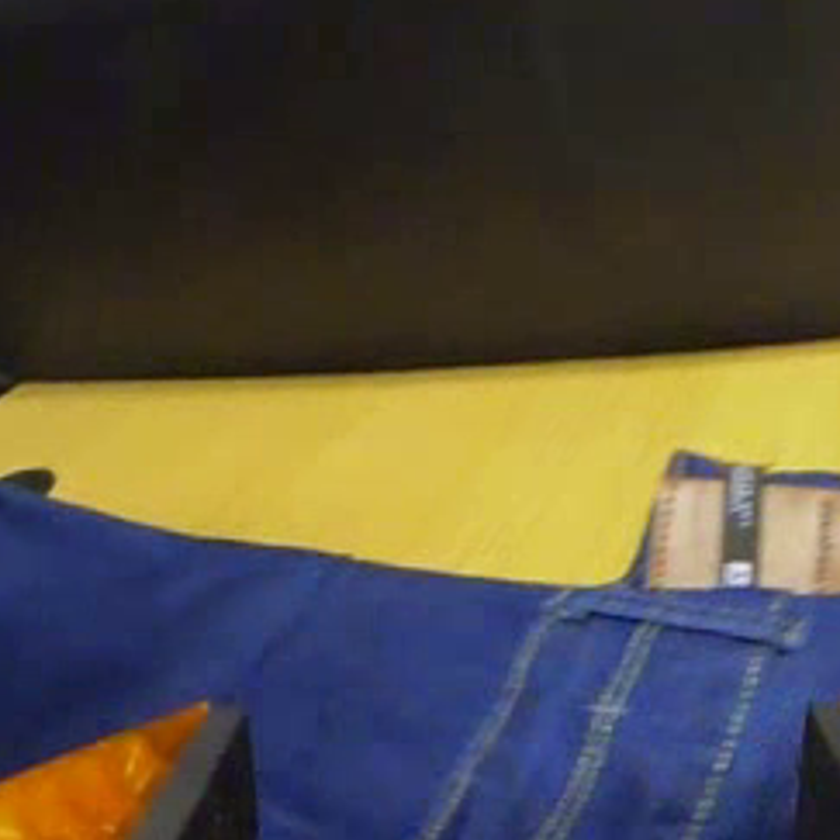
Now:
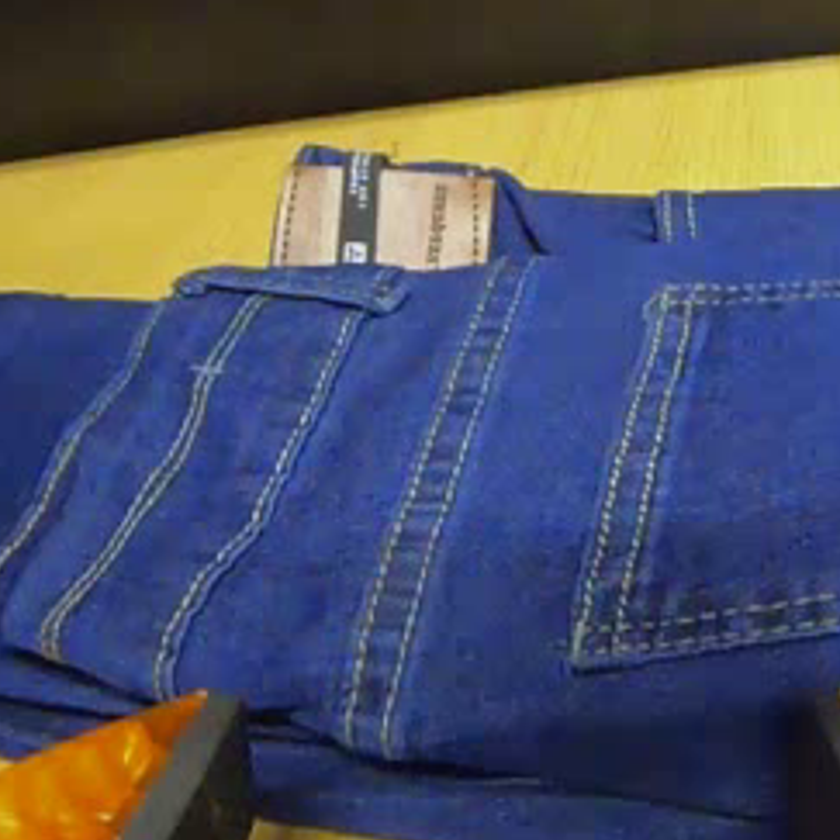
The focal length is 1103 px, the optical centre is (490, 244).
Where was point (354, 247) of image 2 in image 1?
[738, 568]
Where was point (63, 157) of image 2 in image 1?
[331, 381]
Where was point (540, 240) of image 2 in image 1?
out of view
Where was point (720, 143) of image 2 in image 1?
out of view
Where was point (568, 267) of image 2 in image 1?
out of view
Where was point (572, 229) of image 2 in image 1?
out of view
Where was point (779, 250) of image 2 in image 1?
out of view
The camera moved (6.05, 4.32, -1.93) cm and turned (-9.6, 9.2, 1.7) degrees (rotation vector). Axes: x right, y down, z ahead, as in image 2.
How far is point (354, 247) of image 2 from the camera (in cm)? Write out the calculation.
Match in image 1: (738, 568)
Lens distortion: too large to triangulate
Depth by eye ≈ 33.2 cm
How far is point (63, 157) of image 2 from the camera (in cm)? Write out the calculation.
Match in image 1: (331, 381)
Lens distortion: too large to triangulate
Depth by eye ≈ 55.6 cm
